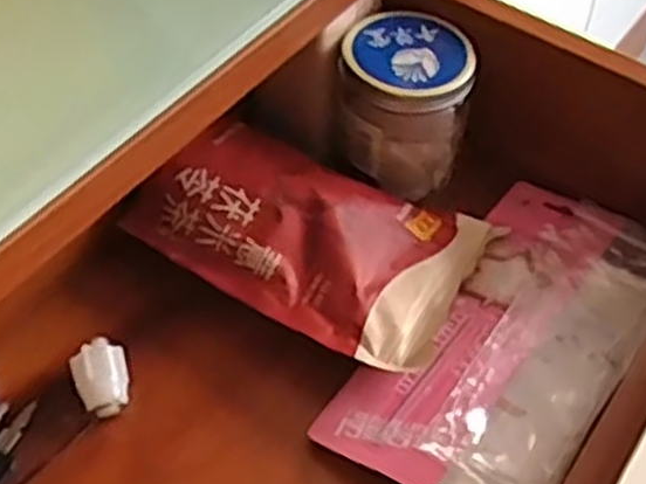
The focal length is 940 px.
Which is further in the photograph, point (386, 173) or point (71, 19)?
point (71, 19)

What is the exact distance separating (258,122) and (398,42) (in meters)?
0.106

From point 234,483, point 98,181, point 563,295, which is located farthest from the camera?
point 563,295

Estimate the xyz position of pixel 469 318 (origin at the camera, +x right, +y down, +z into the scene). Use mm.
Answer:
(86, 45, 543)

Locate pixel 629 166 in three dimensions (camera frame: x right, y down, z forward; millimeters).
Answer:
(194, -48, 582)

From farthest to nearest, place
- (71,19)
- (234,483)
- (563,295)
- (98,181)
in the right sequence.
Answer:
1. (71,19)
2. (563,295)
3. (234,483)
4. (98,181)

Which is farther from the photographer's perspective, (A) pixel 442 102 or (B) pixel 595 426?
(A) pixel 442 102

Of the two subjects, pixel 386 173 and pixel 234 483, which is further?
pixel 386 173

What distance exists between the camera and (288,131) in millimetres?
618

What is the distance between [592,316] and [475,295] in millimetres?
70

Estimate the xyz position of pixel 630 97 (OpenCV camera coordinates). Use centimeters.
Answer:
(18.1, -8.5, 54.4)

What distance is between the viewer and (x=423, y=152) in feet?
1.934

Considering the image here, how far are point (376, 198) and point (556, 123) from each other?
12.9cm

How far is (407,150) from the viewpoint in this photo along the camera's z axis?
586 mm

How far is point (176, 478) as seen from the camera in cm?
49.2

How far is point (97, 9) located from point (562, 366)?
41.2 cm

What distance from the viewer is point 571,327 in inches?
21.15

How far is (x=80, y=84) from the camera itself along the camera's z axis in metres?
0.731

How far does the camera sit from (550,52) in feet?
1.831

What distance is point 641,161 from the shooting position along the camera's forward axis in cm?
57.3

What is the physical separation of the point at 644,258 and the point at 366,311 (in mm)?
179

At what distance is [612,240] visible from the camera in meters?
0.570
